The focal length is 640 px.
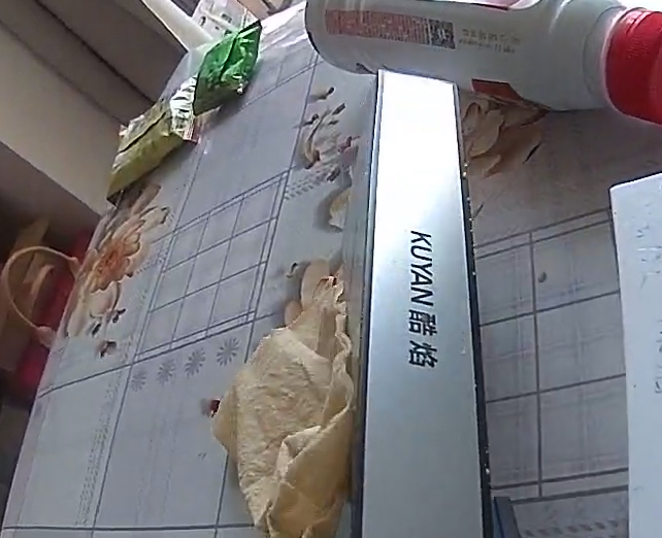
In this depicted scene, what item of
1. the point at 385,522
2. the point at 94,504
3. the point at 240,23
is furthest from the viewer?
the point at 240,23

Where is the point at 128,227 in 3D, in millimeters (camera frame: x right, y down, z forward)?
(-157, -36, 476)

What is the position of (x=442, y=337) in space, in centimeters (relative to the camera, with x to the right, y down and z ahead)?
(2.1, 1.3, 11.8)

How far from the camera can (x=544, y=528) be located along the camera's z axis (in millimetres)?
159

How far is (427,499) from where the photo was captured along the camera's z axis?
0.310 feet

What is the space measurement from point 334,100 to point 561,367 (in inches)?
9.51

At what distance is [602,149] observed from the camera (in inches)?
8.77

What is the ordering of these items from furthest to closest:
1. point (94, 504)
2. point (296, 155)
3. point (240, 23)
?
1. point (240, 23)
2. point (296, 155)
3. point (94, 504)

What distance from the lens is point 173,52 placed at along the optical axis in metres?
1.27

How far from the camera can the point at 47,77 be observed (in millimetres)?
1222

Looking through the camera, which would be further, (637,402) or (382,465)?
(637,402)

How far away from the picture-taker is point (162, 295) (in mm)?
376

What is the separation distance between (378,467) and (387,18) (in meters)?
0.22

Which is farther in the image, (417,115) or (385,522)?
(417,115)

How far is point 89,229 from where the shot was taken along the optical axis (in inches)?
51.17

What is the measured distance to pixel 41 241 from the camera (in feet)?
3.99

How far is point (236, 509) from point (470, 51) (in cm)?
20.4

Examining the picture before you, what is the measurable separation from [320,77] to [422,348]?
0.32 metres

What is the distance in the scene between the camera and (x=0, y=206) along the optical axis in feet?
4.17

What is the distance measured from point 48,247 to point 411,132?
1159mm

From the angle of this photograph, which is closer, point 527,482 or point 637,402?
point 637,402

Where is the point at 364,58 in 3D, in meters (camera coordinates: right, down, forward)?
(0.014, -0.104, 0.300)

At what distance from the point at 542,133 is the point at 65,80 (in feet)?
4.13
